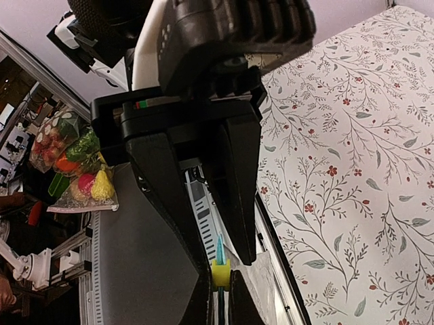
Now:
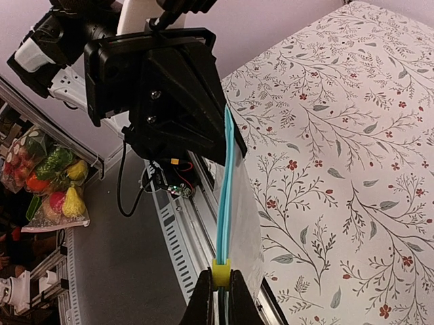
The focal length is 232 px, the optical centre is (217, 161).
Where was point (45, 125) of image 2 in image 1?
[79, 107]
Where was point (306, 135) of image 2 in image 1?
[348, 142]
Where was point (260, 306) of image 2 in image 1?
[287, 307]
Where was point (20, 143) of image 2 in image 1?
[52, 124]
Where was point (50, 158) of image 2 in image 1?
[82, 141]
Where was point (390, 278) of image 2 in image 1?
[412, 294]
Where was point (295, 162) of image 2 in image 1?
[335, 169]
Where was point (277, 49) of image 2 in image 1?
[320, 48]
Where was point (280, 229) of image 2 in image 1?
[315, 234]
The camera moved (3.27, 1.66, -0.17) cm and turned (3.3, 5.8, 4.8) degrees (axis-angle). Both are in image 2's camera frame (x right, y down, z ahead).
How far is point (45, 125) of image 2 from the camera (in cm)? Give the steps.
In image 1: (79, 107)
Lens distortion: too large to triangulate
Estimated depth: about 51.1 cm
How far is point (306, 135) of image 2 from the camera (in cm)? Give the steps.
In image 1: (348, 142)
Lens distortion: too large to triangulate
Estimated depth: about 39.9 cm
